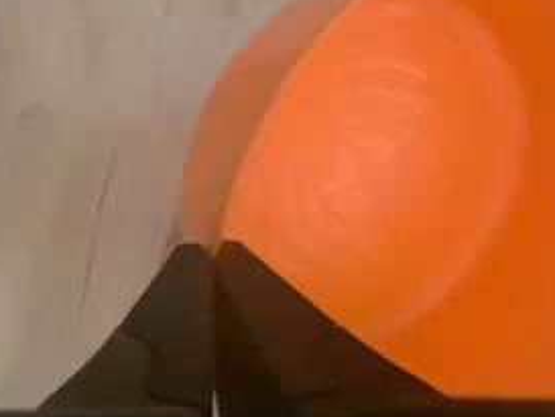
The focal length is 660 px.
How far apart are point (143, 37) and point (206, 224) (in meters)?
0.16

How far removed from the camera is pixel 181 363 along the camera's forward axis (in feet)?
0.22

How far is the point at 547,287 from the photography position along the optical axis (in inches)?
6.83

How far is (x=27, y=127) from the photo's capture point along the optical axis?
22.9 centimetres

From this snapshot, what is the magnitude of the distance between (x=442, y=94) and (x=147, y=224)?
128 millimetres

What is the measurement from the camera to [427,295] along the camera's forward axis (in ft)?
0.58

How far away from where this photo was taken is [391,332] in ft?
0.57

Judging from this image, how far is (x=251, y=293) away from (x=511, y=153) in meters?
0.11

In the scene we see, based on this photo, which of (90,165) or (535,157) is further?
(90,165)

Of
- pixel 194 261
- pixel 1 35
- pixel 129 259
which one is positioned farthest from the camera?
pixel 129 259

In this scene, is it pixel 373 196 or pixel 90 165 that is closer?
pixel 373 196

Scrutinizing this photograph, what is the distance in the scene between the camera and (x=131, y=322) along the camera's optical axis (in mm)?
74

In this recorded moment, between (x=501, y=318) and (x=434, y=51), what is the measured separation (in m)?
0.07

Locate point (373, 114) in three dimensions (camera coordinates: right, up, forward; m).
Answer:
(0.021, 0.022, 0.159)

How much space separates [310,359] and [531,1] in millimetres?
112

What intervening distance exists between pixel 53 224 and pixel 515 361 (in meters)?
0.15

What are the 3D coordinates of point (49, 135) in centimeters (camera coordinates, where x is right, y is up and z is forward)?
(-8.4, 2.7, 23.3)

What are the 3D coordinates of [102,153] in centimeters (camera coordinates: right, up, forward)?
(-6.6, 2.1, 24.2)

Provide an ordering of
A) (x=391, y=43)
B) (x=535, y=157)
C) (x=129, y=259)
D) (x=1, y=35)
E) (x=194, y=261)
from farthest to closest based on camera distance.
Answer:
(x=129, y=259), (x=1, y=35), (x=535, y=157), (x=391, y=43), (x=194, y=261)

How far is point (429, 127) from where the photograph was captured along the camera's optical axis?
0.17 m

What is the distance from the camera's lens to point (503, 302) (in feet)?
0.58

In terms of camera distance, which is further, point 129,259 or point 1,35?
point 129,259

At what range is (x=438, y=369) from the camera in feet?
0.56
